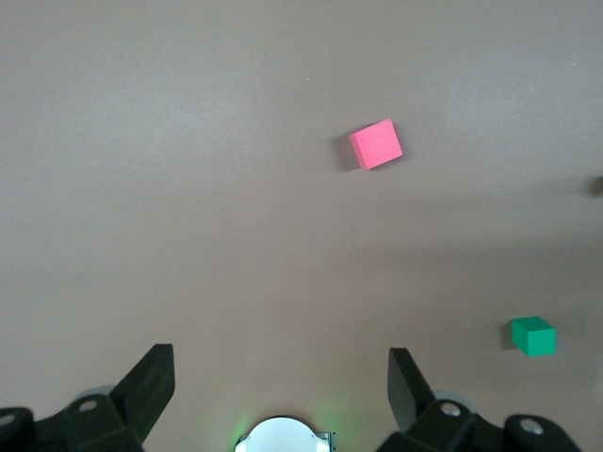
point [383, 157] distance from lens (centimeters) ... 56.4
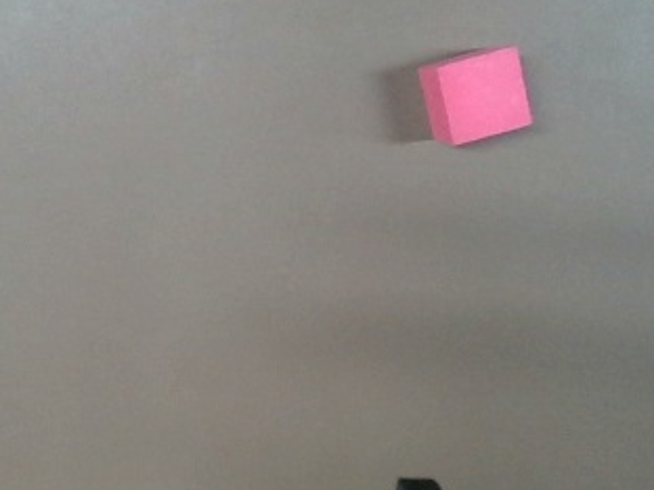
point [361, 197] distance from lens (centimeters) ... 67.7
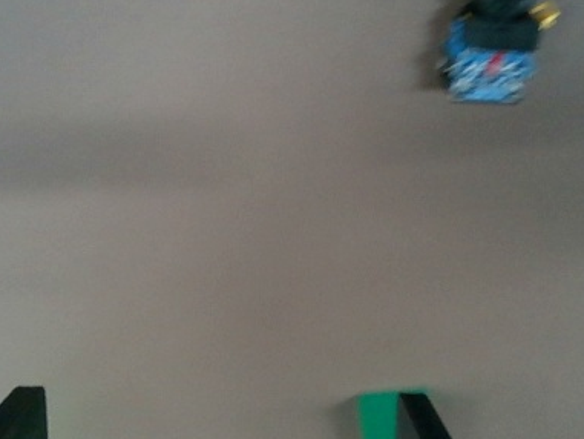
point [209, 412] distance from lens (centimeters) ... 44.2
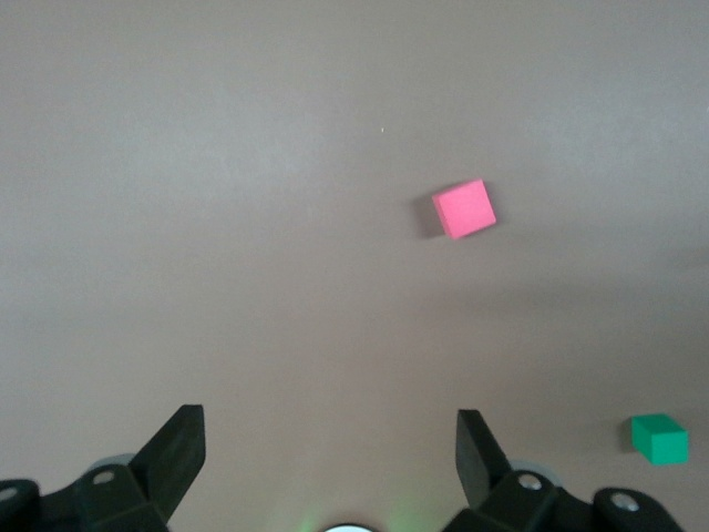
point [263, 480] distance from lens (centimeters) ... 71.0
